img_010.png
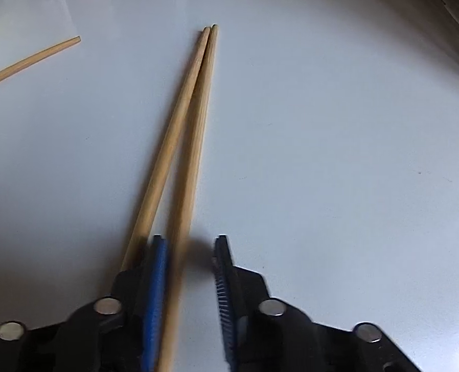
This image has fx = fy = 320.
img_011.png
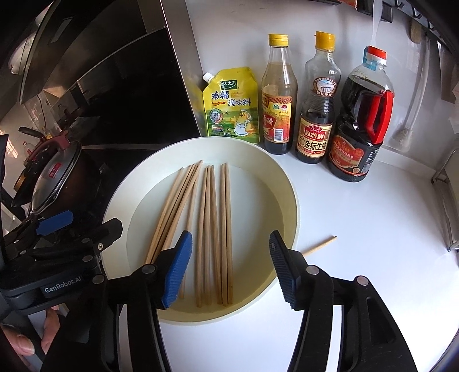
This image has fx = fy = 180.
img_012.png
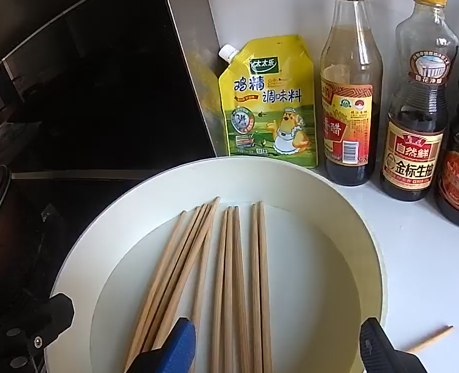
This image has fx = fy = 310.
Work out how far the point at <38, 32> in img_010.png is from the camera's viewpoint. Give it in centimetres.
20.4
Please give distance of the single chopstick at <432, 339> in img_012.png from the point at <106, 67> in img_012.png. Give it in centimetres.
47.7
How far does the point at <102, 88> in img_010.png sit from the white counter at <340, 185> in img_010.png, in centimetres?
14.8
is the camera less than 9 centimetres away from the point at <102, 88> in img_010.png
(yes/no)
no
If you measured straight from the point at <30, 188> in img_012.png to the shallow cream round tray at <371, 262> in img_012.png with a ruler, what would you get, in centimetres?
73.4
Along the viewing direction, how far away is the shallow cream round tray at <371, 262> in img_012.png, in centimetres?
20.4
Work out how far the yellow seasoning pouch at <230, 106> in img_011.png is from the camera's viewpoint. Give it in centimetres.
35.5
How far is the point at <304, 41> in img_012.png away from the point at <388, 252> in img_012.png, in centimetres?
26.3
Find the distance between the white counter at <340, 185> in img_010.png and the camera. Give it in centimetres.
15.4
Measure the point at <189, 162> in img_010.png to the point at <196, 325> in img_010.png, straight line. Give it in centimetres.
7.5
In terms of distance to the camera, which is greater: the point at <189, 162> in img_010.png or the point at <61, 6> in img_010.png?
point at <61, 6> in img_010.png
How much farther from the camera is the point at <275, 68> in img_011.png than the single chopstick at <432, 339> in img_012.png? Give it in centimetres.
3.2
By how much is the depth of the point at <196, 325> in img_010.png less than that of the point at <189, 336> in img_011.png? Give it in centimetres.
7.0
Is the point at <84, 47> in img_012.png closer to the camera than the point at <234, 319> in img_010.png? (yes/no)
no
